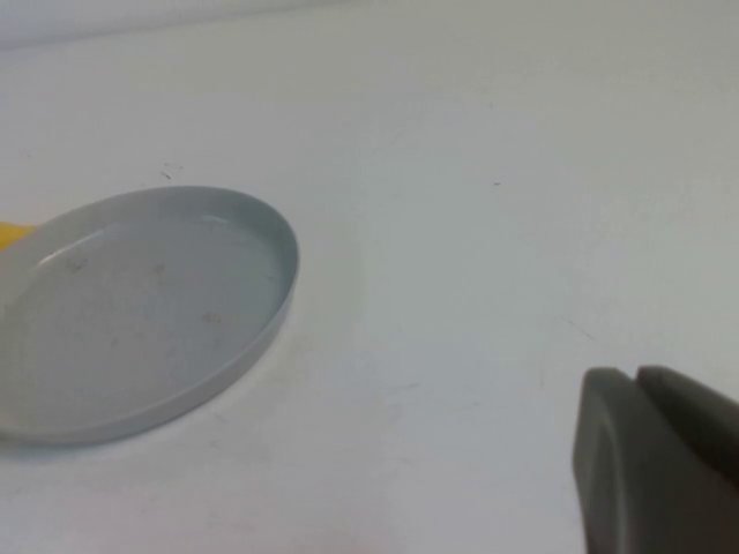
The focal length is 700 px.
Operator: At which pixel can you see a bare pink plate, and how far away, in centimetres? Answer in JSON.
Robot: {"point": null, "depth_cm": null}
Operator: What's the depth to pixel (28, 206) (centimetres)? Round it. Answer in JSON.
Robot: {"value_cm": 46}
Operator: Check: pixel (191, 143) nearer than 30 centimeters to camera? Answer in JSON.
Robot: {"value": false}
Operator: Locate the grey plate with one point. Answer in JSON.
Robot: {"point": [137, 306]}
